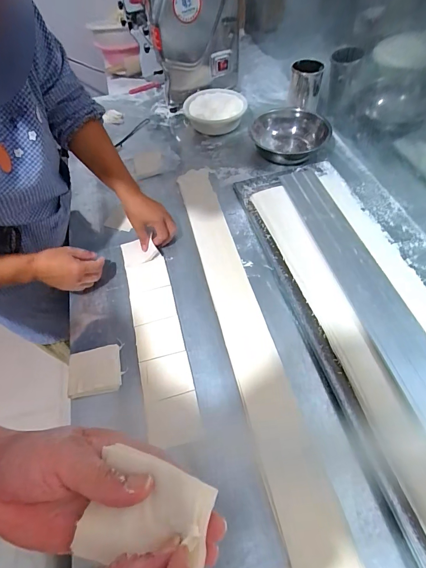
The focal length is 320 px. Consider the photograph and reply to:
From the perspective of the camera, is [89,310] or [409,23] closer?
[89,310]

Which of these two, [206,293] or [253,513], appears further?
[206,293]

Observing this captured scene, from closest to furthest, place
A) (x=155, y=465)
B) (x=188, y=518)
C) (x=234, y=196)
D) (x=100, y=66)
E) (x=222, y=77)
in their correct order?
(x=188, y=518) < (x=155, y=465) < (x=234, y=196) < (x=222, y=77) < (x=100, y=66)

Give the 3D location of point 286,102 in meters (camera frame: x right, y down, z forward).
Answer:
(0.245, -0.605, 1.058)

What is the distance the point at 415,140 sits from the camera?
0.899 m

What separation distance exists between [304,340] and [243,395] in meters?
0.150

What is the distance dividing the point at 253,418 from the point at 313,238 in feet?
1.316

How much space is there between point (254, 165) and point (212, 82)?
0.434 metres

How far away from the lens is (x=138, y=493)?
0.716ft

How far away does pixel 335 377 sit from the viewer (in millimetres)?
534

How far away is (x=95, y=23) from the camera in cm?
117.8

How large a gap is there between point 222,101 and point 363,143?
1.547 feet

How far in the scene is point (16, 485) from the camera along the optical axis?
0.222 meters

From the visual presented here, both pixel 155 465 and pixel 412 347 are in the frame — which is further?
pixel 412 347

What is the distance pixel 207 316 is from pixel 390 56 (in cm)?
115.2

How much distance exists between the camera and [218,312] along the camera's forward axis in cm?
63.7

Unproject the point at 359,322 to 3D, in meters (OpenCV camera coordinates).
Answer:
(0.256, 0.067, 0.553)

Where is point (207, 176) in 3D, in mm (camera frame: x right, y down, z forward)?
(-16, -306, 901)

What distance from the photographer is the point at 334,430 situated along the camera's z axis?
0.500m

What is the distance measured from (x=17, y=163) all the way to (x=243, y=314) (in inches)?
18.23

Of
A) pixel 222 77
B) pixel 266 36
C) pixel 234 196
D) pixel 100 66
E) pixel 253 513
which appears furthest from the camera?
pixel 266 36

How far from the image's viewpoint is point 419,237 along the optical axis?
2.384 feet

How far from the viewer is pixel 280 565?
1.373 feet
